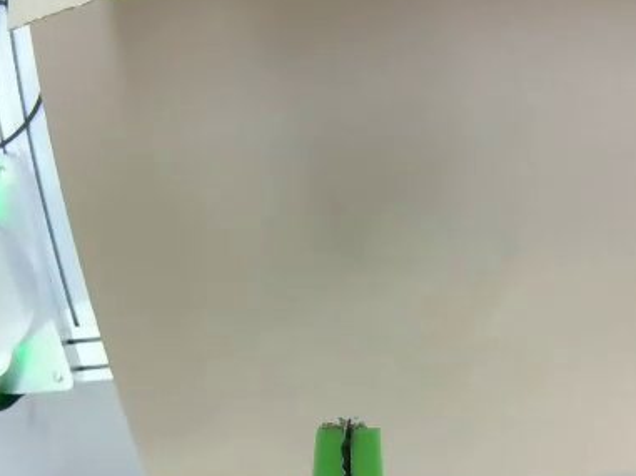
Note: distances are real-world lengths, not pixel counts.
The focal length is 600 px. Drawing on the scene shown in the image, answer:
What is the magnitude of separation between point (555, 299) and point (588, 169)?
0.089 metres

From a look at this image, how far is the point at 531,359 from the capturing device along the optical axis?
0.394m

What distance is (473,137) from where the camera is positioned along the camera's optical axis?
0.356 meters

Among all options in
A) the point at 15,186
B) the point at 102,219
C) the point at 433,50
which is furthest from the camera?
the point at 15,186

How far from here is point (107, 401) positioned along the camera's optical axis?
146.9cm

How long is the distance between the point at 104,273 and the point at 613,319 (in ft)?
1.142

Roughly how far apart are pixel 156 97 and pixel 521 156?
0.225 meters

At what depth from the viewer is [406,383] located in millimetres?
402

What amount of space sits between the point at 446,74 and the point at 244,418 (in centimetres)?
26.6

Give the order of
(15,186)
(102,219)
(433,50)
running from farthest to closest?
(15,186) → (102,219) → (433,50)

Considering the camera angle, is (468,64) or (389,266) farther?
(389,266)

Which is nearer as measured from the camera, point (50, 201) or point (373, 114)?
point (373, 114)

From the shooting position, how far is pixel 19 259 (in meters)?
0.523

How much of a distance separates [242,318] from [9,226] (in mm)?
283

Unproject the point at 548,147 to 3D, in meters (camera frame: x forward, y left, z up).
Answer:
(0.356, -0.142, 0.058)

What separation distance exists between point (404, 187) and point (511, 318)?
114 mm

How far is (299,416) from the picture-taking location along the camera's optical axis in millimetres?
412

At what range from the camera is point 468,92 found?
349mm

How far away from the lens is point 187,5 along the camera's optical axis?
34.1 cm

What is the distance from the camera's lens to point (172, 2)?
340mm

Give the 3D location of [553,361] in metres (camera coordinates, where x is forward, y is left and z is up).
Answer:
(0.394, -0.164, -0.083)

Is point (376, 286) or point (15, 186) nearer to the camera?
point (376, 286)

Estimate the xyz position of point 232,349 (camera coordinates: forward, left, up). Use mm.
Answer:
(399, 57, -74)
